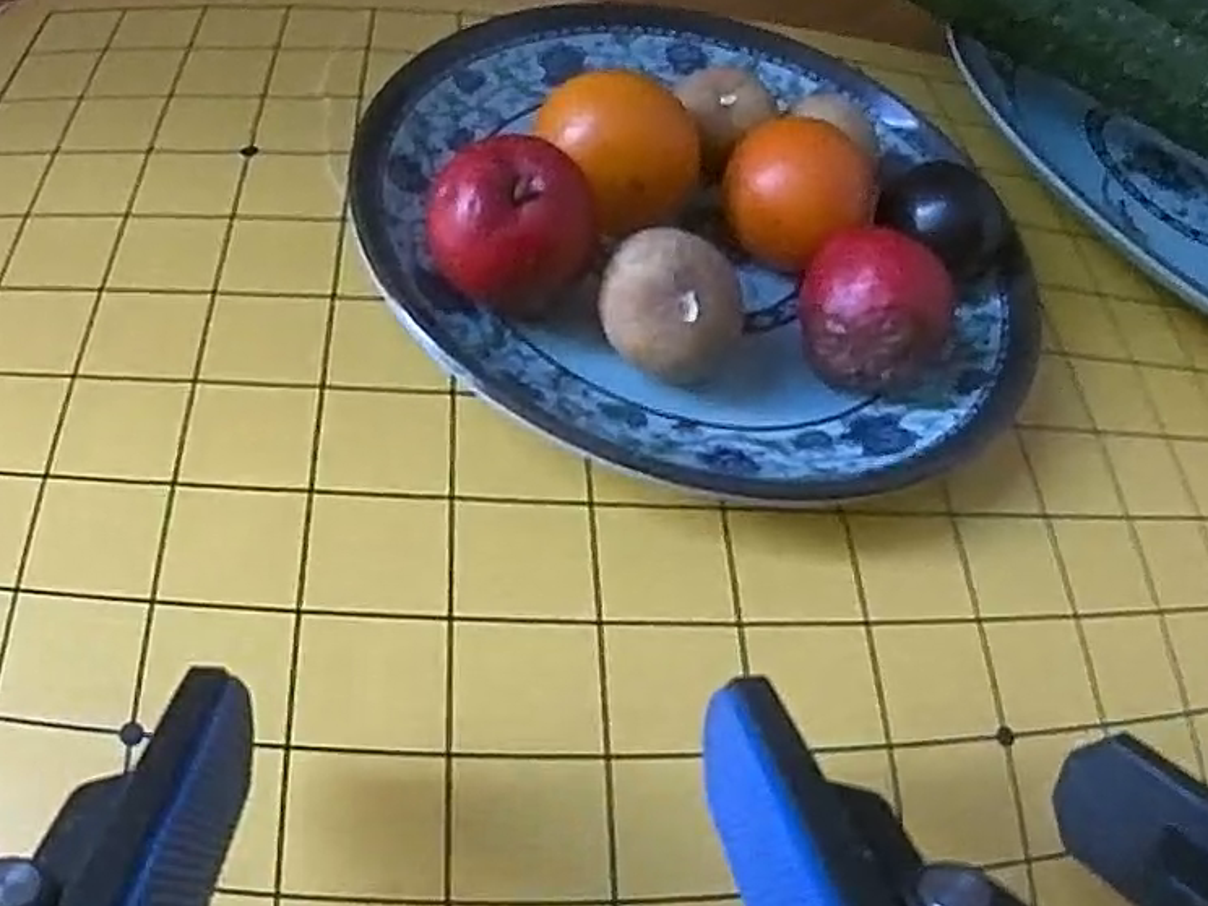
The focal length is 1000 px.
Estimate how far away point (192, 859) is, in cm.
9.1
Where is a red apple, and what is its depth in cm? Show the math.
Position in the image: (510, 223)
Opposite edges: (426, 252), (591, 197)
Size in pixels = √((591 - 426)² + (252 - 197)²) = 174 px
Actual size ≈ 3.0 cm
Depth = focal length × actual size / size in pixels = 1000 × 3.0 / 174 = 17.2 cm
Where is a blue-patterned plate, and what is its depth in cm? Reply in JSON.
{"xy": [742, 450], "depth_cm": 16.8}
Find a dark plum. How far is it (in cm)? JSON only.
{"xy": [945, 215], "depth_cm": 18.5}
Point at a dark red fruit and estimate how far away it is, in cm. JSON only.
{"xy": [875, 307], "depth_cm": 16.2}
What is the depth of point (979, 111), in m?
0.261
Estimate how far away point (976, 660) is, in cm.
15.4
